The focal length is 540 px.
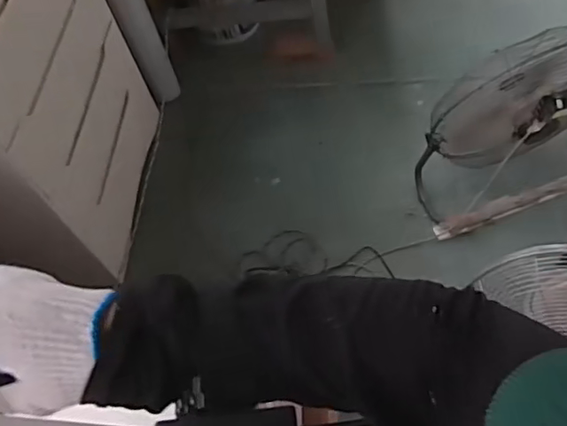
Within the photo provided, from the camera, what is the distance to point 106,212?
149.9 centimetres

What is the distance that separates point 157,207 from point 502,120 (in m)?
1.01

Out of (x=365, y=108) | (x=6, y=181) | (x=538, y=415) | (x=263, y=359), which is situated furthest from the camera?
(x=365, y=108)

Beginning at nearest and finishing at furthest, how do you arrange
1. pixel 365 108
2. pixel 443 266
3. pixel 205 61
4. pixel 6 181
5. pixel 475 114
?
1. pixel 6 181
2. pixel 475 114
3. pixel 443 266
4. pixel 365 108
5. pixel 205 61

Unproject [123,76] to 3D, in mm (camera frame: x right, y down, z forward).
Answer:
(-466, -400, 1611)

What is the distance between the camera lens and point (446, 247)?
1504 mm

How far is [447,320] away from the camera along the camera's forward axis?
0.30 m

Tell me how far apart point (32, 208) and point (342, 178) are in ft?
2.75

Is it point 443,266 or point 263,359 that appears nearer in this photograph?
point 263,359

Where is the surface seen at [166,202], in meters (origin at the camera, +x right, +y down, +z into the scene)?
(-0.349, -0.032, 1.665)

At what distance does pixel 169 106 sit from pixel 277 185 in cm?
47.9

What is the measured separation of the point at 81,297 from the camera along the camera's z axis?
295mm

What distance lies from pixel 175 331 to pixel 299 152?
1.45m

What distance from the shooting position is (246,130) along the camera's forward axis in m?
1.77

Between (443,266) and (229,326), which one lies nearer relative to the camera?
(229,326)

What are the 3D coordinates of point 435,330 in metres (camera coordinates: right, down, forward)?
(0.084, 0.065, 0.295)

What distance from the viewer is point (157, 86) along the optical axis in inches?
69.89

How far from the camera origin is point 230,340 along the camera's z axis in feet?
0.96

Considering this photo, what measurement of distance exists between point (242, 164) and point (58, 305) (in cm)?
146.0

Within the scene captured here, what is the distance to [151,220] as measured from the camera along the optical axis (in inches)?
63.50

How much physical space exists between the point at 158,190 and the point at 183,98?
1.203ft

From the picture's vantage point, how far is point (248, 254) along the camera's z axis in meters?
1.56
